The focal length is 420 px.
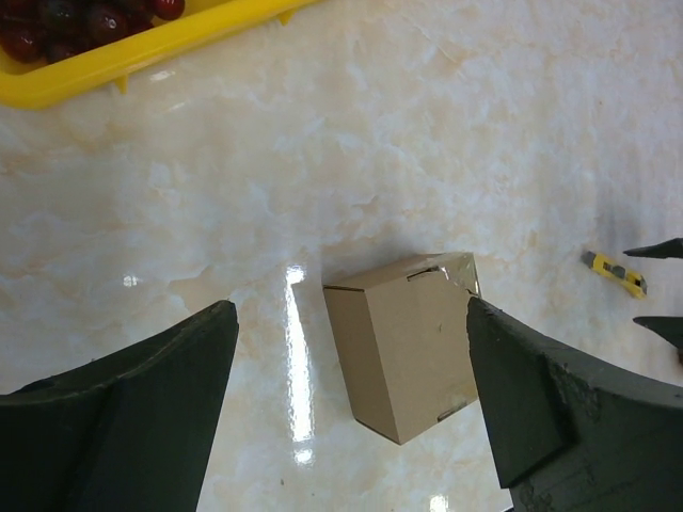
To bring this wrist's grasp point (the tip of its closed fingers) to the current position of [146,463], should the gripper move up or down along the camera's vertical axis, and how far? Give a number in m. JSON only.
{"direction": "down", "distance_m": 0.024}

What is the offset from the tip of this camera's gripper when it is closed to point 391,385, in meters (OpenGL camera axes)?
(0.028, -0.067, -0.128)

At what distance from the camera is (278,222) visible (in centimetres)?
30.6

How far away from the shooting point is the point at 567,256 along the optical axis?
48.5cm

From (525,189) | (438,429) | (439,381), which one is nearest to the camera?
(439,381)

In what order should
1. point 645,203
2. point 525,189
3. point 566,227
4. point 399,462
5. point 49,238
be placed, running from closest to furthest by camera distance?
point 49,238 < point 399,462 < point 525,189 < point 566,227 < point 645,203

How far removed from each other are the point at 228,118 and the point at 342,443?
0.847 ft

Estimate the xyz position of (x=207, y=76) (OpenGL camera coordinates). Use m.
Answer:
(-0.095, 0.123, -0.283)

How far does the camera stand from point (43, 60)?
0.227 meters

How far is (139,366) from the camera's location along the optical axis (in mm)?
87

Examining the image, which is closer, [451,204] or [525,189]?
[451,204]

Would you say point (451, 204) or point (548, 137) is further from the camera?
point (548, 137)

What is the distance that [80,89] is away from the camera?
199 millimetres

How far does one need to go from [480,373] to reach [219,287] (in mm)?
200

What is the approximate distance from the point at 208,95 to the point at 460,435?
0.361 m

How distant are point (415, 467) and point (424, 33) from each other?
393mm

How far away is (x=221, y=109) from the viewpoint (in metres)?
0.287

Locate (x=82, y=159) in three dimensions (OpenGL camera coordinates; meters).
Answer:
(-0.157, 0.058, -0.245)

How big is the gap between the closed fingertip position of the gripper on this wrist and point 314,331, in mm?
175

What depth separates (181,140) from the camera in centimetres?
27.4

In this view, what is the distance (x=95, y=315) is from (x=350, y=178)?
204 millimetres

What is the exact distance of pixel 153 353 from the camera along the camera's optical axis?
0.311 feet

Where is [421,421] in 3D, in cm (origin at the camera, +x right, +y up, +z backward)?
(5.1, -11.5, -28.9)

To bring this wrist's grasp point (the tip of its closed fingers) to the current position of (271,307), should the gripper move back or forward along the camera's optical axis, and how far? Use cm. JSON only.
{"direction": "forward", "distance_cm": 15.2}

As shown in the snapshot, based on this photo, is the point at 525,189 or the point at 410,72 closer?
the point at 410,72

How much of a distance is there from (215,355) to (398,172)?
0.273 m

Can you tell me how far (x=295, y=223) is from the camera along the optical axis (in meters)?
0.313
